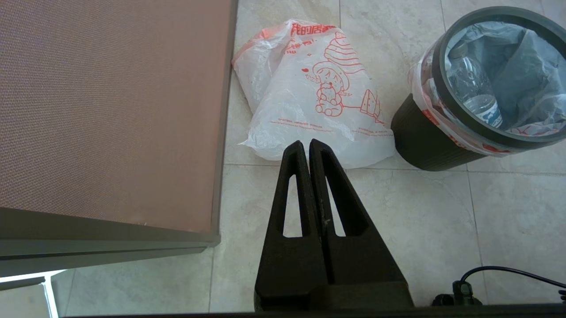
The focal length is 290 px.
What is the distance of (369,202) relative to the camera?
2.274 feet

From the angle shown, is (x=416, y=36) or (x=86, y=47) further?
(x=416, y=36)

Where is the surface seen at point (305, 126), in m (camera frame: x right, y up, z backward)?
(0.047, 0.071, -0.588)

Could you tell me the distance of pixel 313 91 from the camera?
63.3cm

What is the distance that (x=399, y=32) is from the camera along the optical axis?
34.16 inches

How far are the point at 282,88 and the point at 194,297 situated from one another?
481 mm

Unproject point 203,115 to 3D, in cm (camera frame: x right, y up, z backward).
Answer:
(-14.2, 8.3, -51.7)

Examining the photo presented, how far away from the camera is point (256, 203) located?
0.680 metres

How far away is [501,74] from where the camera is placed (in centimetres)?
56.2

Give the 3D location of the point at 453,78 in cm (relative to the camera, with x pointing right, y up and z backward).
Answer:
(32.0, 15.6, -53.9)

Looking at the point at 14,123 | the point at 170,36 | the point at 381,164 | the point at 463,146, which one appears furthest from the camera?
the point at 381,164

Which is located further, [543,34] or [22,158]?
[543,34]

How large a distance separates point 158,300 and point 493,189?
32.37 inches

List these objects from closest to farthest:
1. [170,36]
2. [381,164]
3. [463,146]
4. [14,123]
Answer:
[14,123], [170,36], [463,146], [381,164]

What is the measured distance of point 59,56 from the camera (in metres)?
0.193

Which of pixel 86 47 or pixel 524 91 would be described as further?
pixel 524 91

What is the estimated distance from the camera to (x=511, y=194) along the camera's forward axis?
703mm

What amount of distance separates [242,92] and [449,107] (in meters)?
0.493

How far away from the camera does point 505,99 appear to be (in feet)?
1.882

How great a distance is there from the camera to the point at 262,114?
1.768 feet

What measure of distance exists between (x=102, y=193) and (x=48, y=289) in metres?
0.569

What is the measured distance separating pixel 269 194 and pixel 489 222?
1.733ft

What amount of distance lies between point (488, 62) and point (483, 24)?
8.1cm
